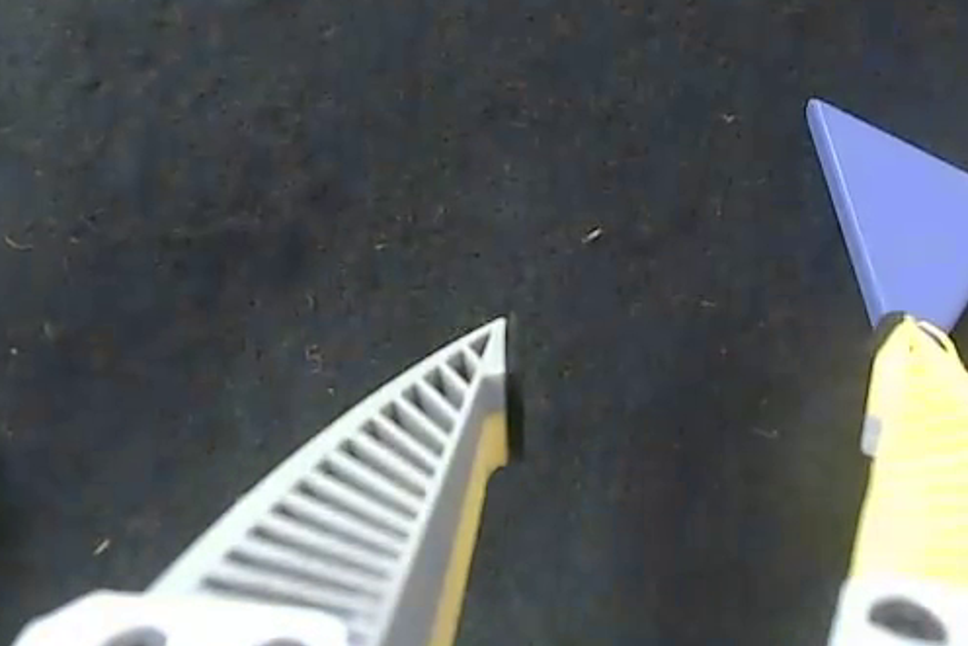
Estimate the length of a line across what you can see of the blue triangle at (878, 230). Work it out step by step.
Physical span ≈ 3.0 cm
Opposite edges: (856, 276), (920, 148)
Apparent span = sqrt((920 - 856)^2 + (276 - 148)^2) = 143 px
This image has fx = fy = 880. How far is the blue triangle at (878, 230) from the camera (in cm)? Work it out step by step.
Distance from the camera = focal length * physical span / apparent span = 880 * 3.0 / 143 = 18.5 cm
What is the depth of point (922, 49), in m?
0.20
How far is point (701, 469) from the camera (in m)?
0.16
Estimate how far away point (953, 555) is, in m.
0.09
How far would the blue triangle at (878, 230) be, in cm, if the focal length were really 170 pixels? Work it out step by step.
Distance from the camera = focal length * physical span / apparent span = 170 * 3.0 / 143 = 3.6 cm
